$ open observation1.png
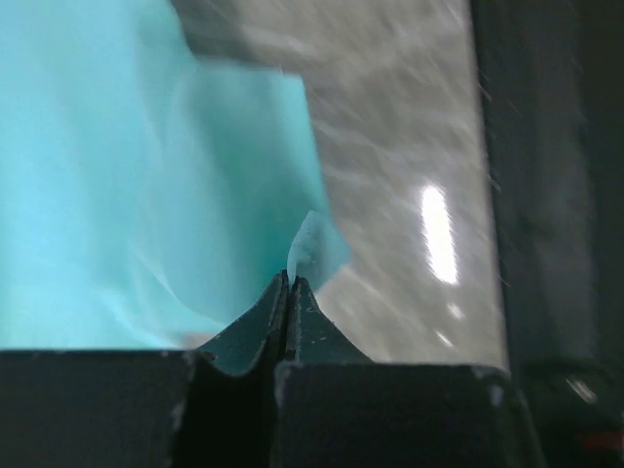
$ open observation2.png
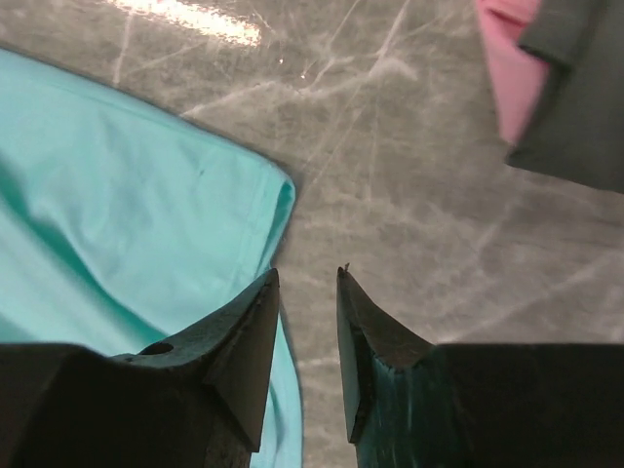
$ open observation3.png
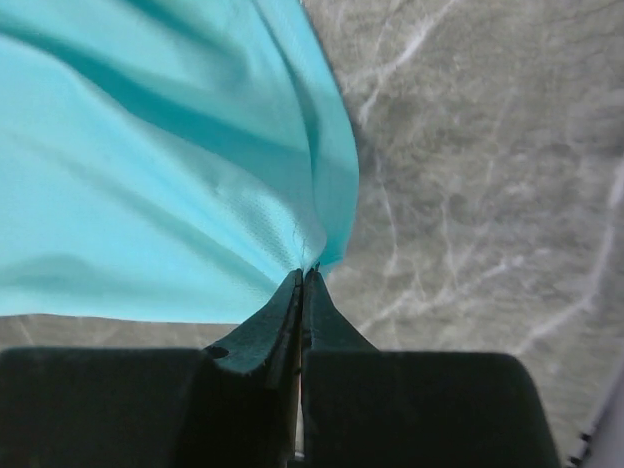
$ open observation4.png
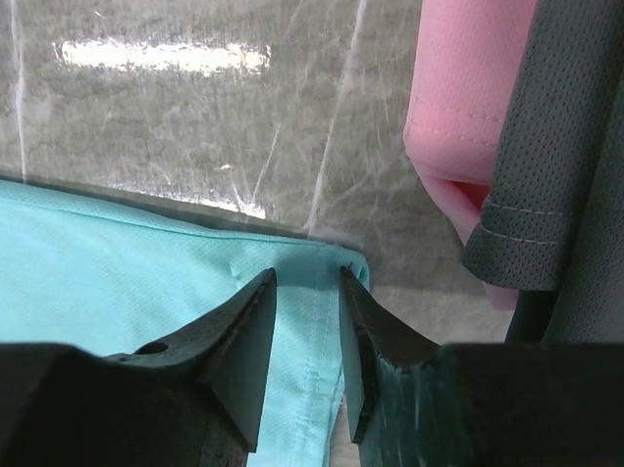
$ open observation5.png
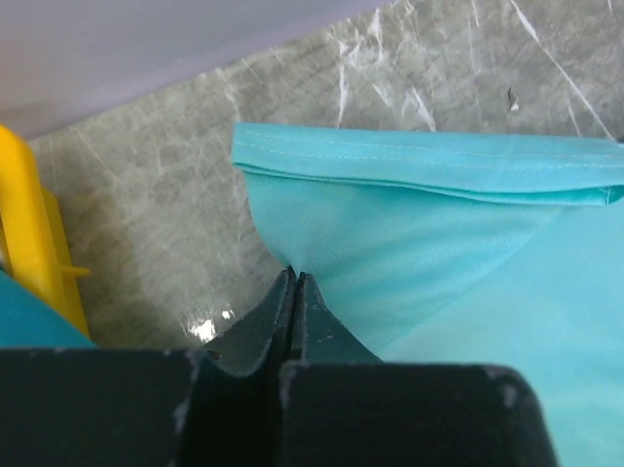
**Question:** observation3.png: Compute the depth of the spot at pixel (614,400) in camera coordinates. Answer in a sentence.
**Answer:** The depth is 27.1 centimetres.

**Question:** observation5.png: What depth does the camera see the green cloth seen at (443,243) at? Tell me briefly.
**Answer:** Close to 20.2 centimetres.

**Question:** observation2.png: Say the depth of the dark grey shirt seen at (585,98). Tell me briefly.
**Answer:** 14.2 centimetres from the camera.

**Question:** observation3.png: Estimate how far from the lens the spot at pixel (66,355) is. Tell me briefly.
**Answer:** 3.5 centimetres or so.

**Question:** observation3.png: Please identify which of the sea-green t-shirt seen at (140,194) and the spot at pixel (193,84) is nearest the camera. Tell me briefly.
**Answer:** Closer: the spot at pixel (193,84)

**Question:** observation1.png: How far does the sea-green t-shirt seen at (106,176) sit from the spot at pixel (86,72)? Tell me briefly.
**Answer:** Estimated: 7.5 centimetres.

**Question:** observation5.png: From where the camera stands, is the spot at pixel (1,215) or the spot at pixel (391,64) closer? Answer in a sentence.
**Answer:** The spot at pixel (1,215) is nearer.

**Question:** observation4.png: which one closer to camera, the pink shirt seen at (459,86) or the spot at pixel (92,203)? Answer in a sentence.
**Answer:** The nearer one is the pink shirt seen at (459,86).

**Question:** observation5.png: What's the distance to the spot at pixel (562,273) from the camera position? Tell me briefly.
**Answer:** Looks like 21.5 centimetres.

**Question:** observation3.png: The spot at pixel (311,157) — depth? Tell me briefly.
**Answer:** About 23.2 centimetres from the camera.

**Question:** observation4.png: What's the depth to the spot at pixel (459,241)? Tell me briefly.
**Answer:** Maybe 14.2 centimetres.

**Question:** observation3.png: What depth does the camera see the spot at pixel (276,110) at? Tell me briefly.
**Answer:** Somewhere near 22.6 centimetres.

